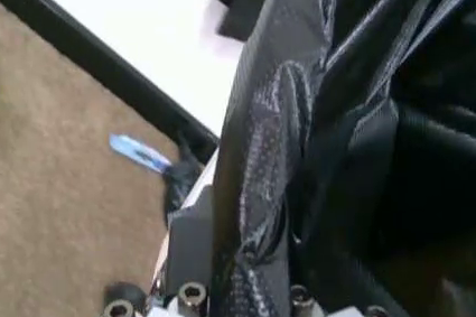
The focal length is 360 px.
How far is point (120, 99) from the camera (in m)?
0.55
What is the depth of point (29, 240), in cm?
42.3
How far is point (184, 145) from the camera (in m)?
0.58
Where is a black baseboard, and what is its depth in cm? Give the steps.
Position in the image: (93, 49)
Edges: (60, 50), (80, 25)
Size in pixels = sqrt((80 - 60)**2 + (50 - 25)**2) = 32 px
Physical size ~ 4.5 cm
Depth = focal length * physical size / size in pixels = 360 * 4.5 / 32 = 50.6 cm
